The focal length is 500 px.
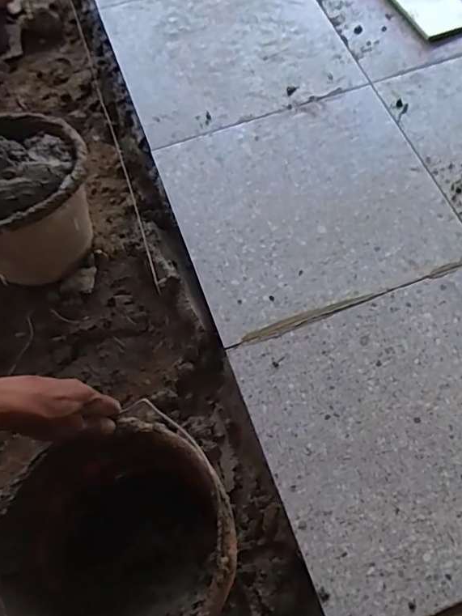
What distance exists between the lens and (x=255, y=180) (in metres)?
0.859

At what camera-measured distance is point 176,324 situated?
0.797 meters

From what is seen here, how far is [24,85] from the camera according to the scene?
48.10 inches

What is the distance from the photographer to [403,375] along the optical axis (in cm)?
63.8

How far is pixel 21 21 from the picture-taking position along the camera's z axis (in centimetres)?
132.7

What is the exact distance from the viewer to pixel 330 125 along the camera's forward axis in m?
0.901

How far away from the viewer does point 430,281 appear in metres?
0.709

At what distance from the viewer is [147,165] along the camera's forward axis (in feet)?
3.124

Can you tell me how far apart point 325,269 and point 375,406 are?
0.223 metres

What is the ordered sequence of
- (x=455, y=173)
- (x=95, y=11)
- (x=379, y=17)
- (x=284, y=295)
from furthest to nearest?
1. (x=95, y=11)
2. (x=379, y=17)
3. (x=455, y=173)
4. (x=284, y=295)

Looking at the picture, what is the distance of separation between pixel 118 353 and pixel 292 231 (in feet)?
1.064

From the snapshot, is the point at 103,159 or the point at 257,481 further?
the point at 103,159

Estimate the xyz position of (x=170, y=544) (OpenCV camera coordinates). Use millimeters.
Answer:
(-73, 288, 583)

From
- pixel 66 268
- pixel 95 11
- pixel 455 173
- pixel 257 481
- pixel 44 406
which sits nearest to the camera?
pixel 44 406

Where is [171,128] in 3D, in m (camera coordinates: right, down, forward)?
(-0.092, -0.294, 0.949)

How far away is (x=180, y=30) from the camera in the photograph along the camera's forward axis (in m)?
1.100

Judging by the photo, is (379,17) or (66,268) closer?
(66,268)

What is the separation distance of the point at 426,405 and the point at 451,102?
1.838ft

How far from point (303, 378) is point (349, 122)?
48.1cm

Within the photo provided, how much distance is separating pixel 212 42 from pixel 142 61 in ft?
0.450

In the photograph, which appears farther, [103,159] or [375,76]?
[103,159]

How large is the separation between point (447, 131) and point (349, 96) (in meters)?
0.183

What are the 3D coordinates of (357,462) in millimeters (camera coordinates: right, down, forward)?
(156, 192, 585)
